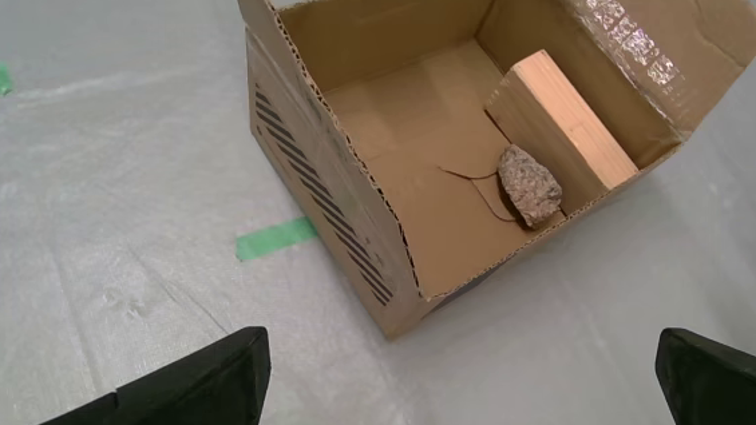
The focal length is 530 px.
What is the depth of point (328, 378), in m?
0.368
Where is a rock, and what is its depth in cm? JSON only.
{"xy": [531, 186], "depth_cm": 43.0}
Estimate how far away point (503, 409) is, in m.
0.392
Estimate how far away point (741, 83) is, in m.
0.582
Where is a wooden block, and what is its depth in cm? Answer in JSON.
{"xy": [541, 112], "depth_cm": 41.8}
